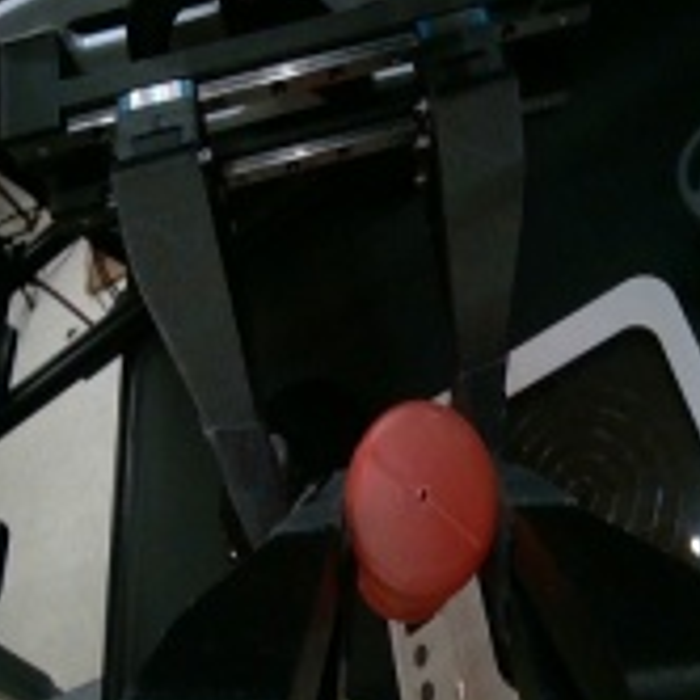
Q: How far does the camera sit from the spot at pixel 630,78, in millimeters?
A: 430
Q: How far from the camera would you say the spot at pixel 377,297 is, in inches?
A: 18.0
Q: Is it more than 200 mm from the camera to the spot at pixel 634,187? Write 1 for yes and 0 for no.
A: 1
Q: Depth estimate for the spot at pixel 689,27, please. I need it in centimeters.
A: 42.4
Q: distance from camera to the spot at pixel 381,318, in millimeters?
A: 447
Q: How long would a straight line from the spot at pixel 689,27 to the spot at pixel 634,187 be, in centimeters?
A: 10.2
